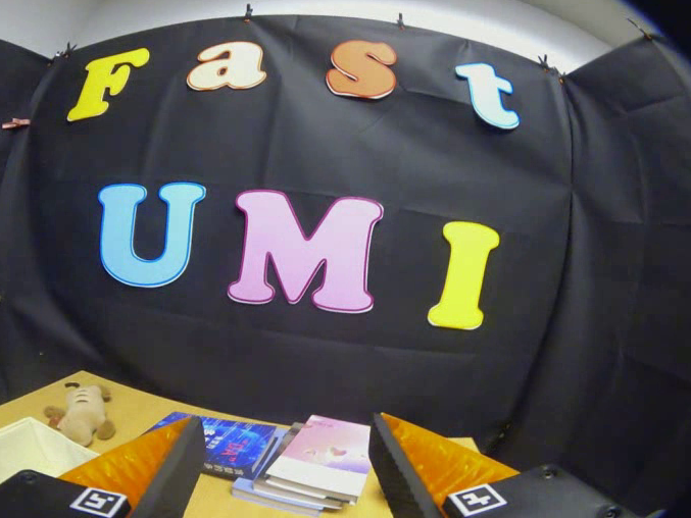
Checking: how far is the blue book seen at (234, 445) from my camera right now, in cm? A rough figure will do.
About 50 centimeters
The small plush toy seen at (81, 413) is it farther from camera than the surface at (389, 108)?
No
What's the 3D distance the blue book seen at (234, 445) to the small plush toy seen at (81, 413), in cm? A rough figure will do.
About 35 centimeters
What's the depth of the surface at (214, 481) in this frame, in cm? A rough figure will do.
About 45 centimeters
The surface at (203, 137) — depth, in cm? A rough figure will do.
About 78 centimeters
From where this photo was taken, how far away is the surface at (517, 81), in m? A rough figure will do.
About 0.84 meters
